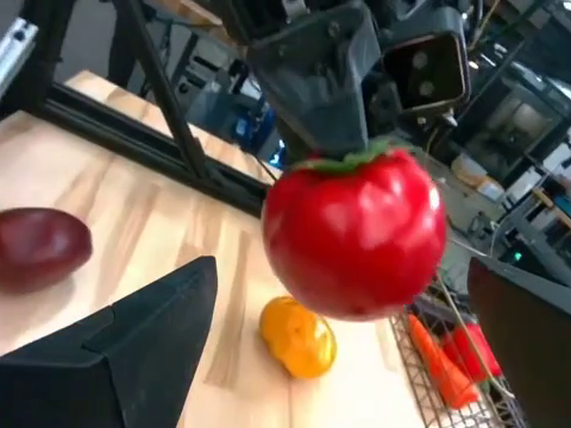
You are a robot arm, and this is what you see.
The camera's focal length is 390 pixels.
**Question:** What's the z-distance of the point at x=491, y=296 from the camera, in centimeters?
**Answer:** 9.2 cm

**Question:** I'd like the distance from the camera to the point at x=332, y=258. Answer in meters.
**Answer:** 0.124 m

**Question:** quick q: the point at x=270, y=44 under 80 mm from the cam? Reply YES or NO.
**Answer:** NO

